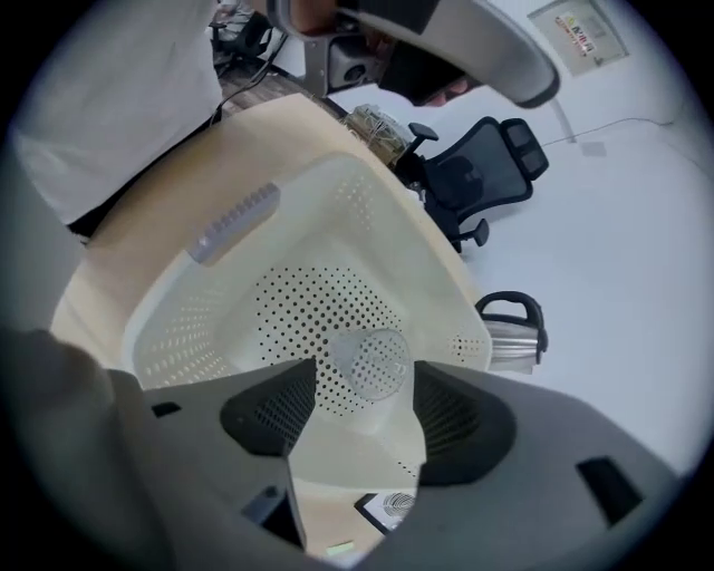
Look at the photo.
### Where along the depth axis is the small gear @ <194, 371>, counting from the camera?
no small gear in this image

### What's the depth of the basket floor @ <300, 301> in this frame?
23.0 centimeters

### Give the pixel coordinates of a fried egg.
not found

